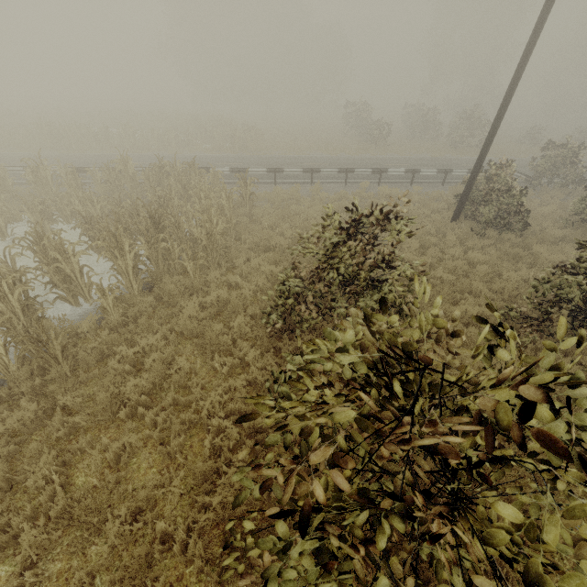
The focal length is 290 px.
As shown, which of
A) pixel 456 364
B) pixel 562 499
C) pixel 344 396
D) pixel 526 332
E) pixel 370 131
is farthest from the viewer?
pixel 370 131

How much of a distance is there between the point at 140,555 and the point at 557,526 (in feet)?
14.5

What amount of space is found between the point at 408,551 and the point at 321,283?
4.27 metres

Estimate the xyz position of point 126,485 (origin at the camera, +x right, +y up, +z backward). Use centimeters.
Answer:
(-245, -281, -429)

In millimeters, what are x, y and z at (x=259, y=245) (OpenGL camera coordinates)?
(-1247, 1746, -10641)

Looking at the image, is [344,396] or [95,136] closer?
[344,396]

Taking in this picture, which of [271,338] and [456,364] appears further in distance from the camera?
[271,338]

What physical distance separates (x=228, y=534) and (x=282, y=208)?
11.5m

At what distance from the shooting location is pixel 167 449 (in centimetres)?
457

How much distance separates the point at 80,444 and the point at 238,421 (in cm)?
426

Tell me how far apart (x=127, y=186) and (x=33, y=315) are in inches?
387

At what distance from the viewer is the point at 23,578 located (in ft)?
11.5

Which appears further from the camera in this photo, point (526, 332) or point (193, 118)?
point (193, 118)

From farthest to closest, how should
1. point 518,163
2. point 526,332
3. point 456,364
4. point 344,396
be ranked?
point 518,163
point 526,332
point 456,364
point 344,396

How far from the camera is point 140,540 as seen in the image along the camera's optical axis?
3881 millimetres

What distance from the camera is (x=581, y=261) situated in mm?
5969

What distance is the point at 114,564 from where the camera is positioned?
3684mm

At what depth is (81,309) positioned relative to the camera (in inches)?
307

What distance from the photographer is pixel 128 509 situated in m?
3.99
